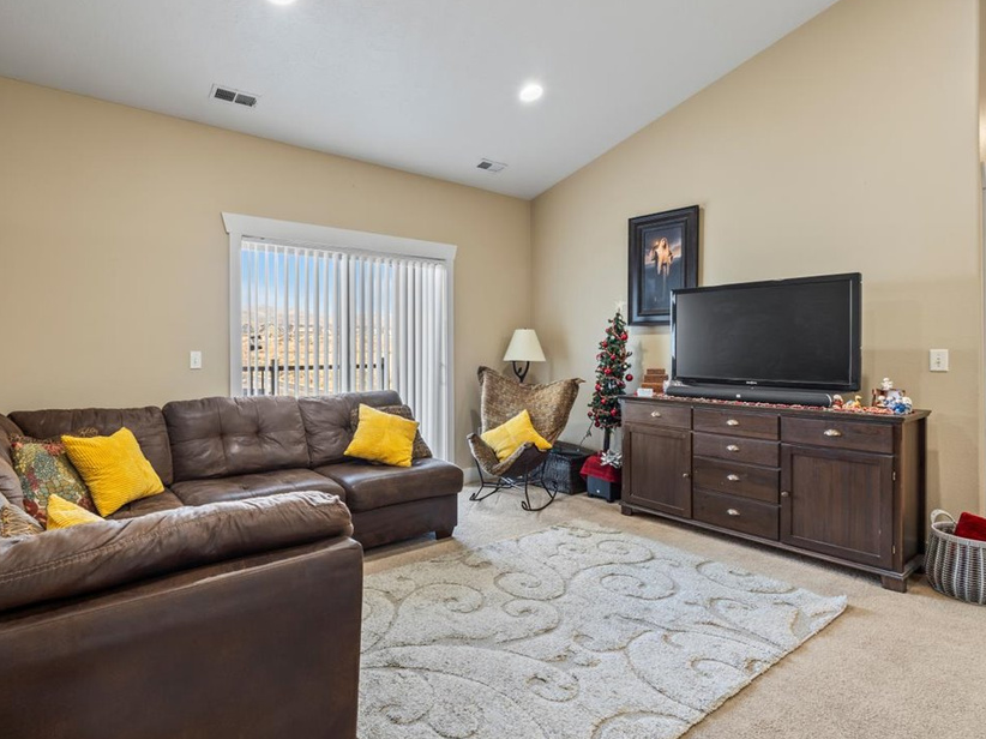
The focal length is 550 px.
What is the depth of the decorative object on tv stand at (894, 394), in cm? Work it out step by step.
Opposite edges: (871, 400), (912, 400)
Physical span ≈ 22.2 cm
Span in the image = 912 - 871 = 41 px
Distance from the camera = focal length * physical span / span in the image = 550 * 22.2 / 41 = 297.8 cm
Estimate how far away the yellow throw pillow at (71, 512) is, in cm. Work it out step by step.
Opposite edges: (45, 518), (103, 518)
Physical span ≈ 19.9 cm
Span in the image = 103 - 45 = 58 px
Distance from the camera = focal length * physical span / span in the image = 550 * 19.9 / 58 = 188.7 cm
